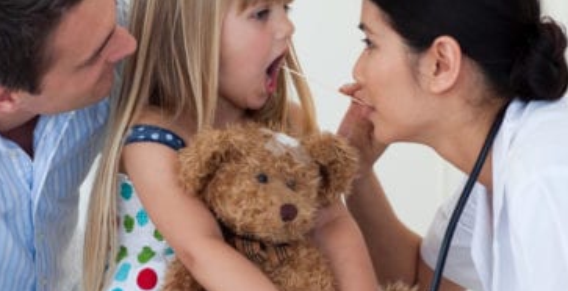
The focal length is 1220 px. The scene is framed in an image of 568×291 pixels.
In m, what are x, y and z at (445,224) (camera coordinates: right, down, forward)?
(0.28, 0.14, 2.12)

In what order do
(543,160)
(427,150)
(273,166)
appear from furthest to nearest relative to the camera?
(427,150)
(273,166)
(543,160)

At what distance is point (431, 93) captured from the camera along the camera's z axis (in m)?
1.69

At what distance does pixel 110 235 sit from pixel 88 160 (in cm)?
25

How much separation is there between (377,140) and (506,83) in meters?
0.27

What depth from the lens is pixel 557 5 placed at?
362 centimetres

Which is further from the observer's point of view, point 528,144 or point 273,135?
point 273,135

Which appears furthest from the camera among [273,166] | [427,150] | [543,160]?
[427,150]

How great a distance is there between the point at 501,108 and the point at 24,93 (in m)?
0.74

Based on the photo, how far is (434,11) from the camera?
1.64m

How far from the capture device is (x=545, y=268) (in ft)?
4.75

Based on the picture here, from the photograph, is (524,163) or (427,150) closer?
(524,163)

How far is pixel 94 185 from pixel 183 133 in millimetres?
164

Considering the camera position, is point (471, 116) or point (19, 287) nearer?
point (471, 116)

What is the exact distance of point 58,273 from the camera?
7.13 ft

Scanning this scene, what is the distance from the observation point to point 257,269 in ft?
5.75

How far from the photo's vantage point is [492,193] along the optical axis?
174 centimetres

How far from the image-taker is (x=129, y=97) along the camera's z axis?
6.42 feet

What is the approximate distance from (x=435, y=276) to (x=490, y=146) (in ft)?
0.65

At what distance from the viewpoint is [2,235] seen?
1993 mm

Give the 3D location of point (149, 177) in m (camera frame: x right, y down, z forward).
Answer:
(-0.20, 0.05, 1.84)

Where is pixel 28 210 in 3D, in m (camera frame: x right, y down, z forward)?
(-0.42, 0.11, 2.02)

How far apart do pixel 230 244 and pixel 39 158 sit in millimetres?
390
